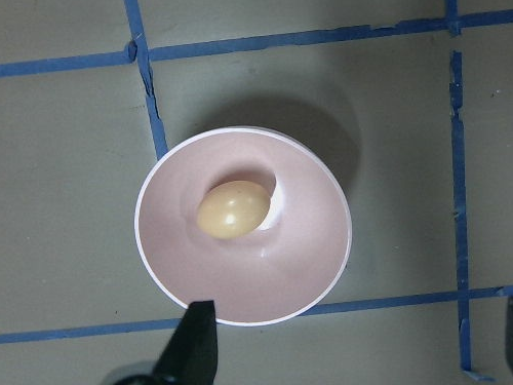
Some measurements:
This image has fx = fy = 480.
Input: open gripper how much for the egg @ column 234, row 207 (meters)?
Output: 0.052
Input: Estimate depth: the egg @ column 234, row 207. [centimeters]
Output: 35.6
